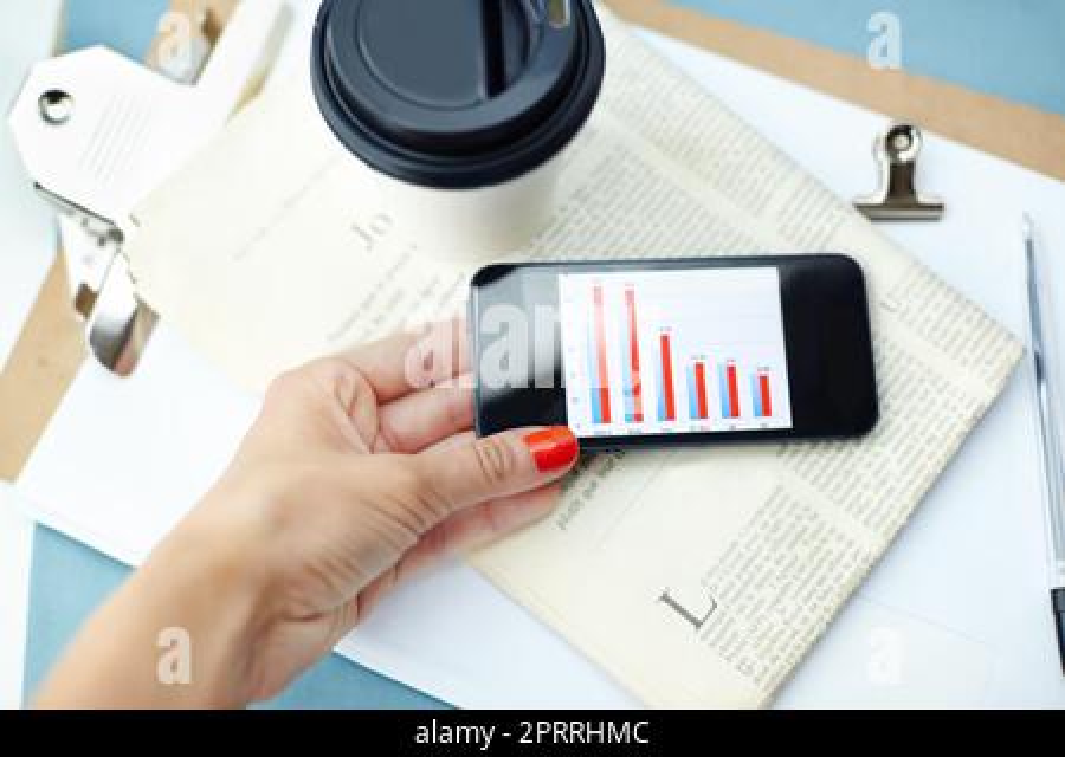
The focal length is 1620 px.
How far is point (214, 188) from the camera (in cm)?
52.8
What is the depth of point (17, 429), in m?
0.52
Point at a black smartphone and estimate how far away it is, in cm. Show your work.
Pixel: (678, 351)
Opposite edges: (474, 346), (872, 351)
Span in the image = √((872 − 474)² + (351 − 346)²) = 398 px
Physical span ≈ 12.6 cm
Depth = focal length × physical span / span in the image = 1620 × 12.6 / 398 = 51.3 cm
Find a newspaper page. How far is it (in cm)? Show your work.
Pixel: (621, 521)
Opposite edges: (195, 166), (905, 514)
Span in the image = √((905 − 195)² + (514 − 166)²) = 791 px
Physical span ≈ 25.4 cm
Depth = focal length × physical span / span in the image = 1620 × 25.4 / 791 = 52.0 cm
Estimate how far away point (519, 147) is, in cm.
44.3
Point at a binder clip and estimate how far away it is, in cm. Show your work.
Pixel: (900, 180)
Opposite edges: (898, 124), (900, 218)
Span in the image = √((900 − 898)² + (218 − 124)²) = 94 px
Physical span ≈ 3.1 cm
Depth = focal length × physical span / span in the image = 1620 × 3.1 / 94 = 53.4 cm
